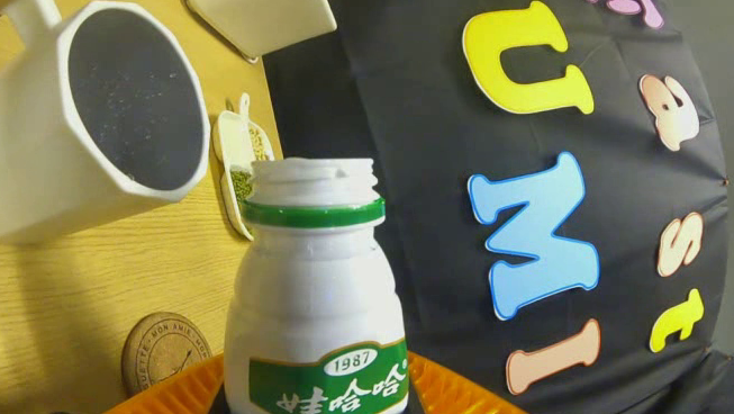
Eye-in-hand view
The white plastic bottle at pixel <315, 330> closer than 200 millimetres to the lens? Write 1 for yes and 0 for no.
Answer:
1
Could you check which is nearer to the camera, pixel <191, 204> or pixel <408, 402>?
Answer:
pixel <408, 402>
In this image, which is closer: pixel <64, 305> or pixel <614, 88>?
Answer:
pixel <64, 305>
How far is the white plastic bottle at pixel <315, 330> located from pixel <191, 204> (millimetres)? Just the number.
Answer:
327
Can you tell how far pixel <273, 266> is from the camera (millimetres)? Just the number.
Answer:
89
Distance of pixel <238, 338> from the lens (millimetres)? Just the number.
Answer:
89
